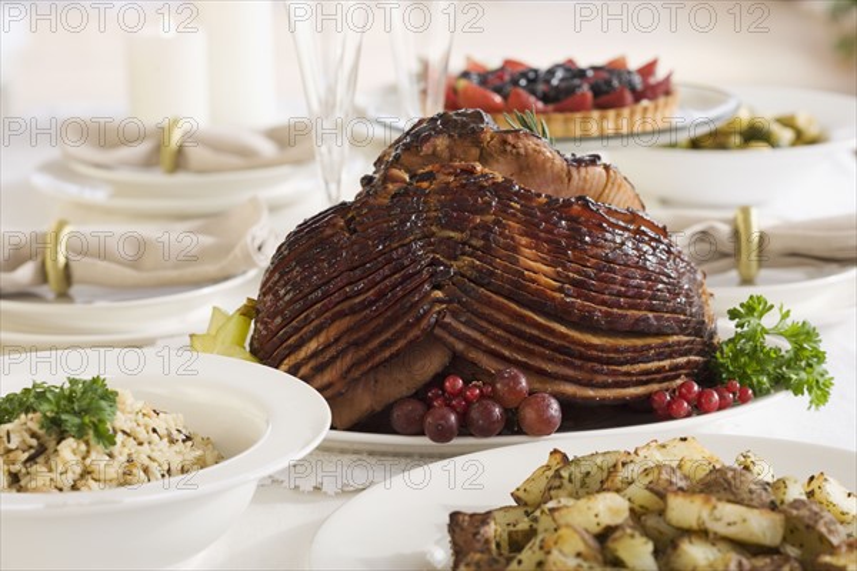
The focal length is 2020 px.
how long the beige cloth napkin at [192, 147] is?
[A] 148 cm
[B] 42 cm
[C] 79 cm
[D] 22 cm
-> [D] 22 cm
how long the stacked white plate at [173, 189] is?
[A] 79 cm
[B] 45 cm
[C] 25 cm
-> [C] 25 cm
how long the berry tart is?
[A] 11 cm
[B] 21 cm
-> [B] 21 cm
How far would I have to move to get from the berry tart at [569, 94] to the stacked white plate at [173, 189] in a straight line?
[A] 36 cm
[B] 4 cm
[C] 18 cm
[D] 9 cm
-> [A] 36 cm
Give me the direct distance from the beige cloth napkin at [192, 147] to the spiral sliced ham at [479, 286].
[A] 59 cm
[B] 27 cm
-> [A] 59 cm
From this vantage point, how far off is the stacked white plate at [173, 189]?
[A] 106 cm
[B] 63 cm
[C] 178 cm
[D] 299 cm
-> [C] 178 cm
